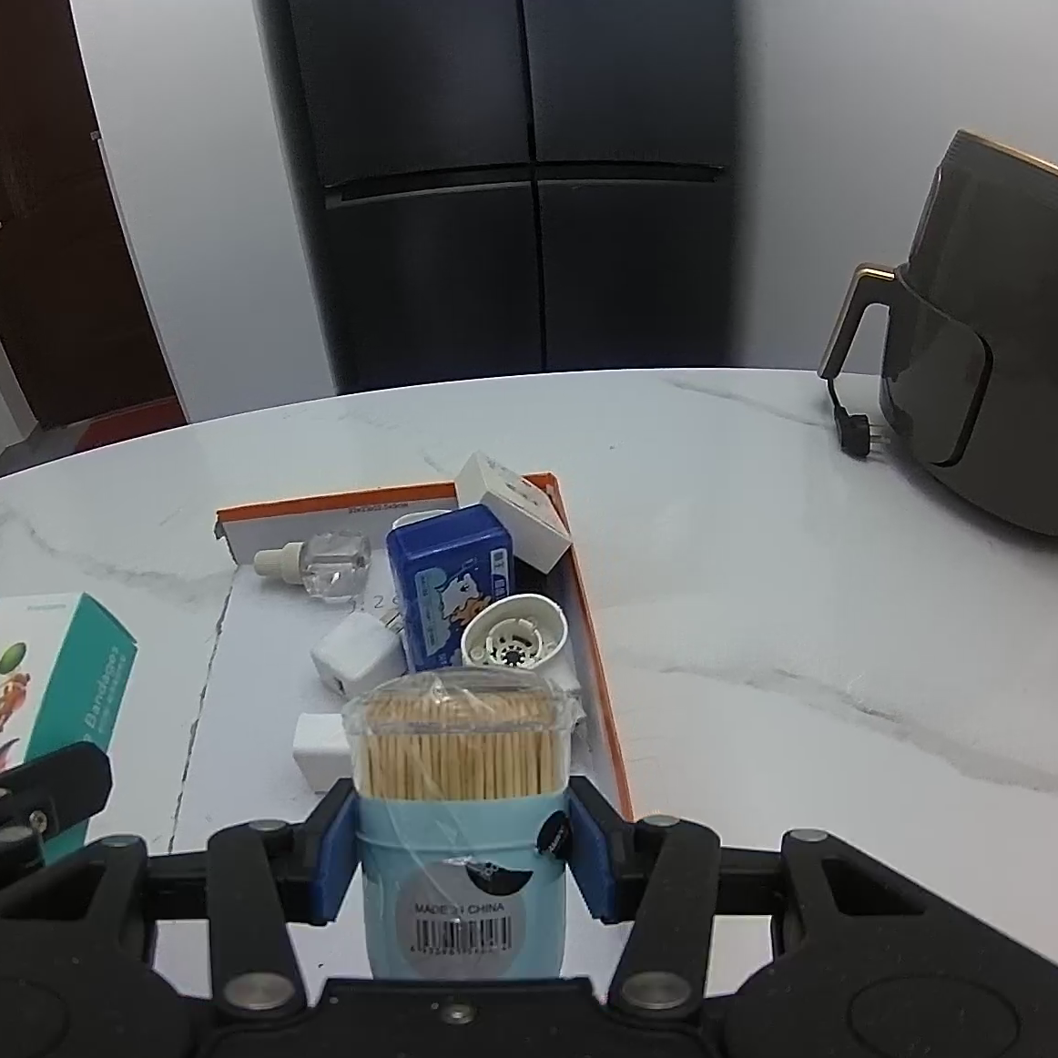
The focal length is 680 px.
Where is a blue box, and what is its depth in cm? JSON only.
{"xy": [450, 585], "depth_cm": 33.7}
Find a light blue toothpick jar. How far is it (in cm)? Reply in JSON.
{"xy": [463, 813], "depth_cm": 11.5}
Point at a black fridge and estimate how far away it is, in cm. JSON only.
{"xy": [509, 176], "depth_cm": 108.6}
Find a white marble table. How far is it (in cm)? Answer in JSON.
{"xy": [773, 540], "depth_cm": 43.8}
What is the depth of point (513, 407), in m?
0.58
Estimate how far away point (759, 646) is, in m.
0.38
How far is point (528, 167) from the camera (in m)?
1.07
